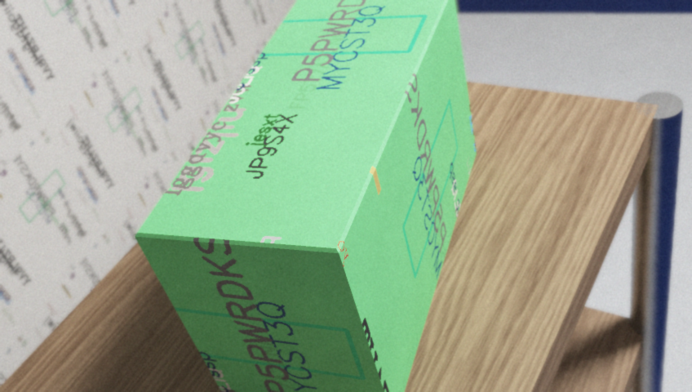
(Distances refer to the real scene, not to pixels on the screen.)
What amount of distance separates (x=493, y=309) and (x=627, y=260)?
81.3cm

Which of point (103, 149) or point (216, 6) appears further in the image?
point (216, 6)

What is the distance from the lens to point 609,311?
950 millimetres

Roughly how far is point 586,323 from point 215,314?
0.844ft

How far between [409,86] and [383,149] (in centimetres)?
2.9

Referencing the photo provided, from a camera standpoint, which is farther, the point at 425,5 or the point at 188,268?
the point at 425,5

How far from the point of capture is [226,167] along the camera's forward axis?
0.719 feet

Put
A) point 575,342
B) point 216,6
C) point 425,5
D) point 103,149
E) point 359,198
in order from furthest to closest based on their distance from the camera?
point 216,6 → point 103,149 → point 575,342 → point 425,5 → point 359,198

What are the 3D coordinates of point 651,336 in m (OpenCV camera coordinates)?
(0.158, 0.072, 0.399)

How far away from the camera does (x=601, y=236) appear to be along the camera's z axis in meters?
0.271

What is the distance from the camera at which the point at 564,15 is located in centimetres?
148.1

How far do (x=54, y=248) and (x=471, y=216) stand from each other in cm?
93.8

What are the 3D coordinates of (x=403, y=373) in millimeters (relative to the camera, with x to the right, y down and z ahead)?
(18, 55, 238)

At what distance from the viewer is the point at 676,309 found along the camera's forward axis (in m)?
0.930

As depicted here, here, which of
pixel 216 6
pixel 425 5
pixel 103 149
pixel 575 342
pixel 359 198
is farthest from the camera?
pixel 216 6

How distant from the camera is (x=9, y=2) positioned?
0.993m

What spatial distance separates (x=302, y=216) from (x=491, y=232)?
109mm

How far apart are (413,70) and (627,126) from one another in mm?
120

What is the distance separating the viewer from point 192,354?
271 mm

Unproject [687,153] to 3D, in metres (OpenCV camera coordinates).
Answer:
(0.498, -0.061, 1.125)

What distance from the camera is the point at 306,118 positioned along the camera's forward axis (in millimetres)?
229

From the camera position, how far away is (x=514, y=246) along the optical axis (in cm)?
27.6
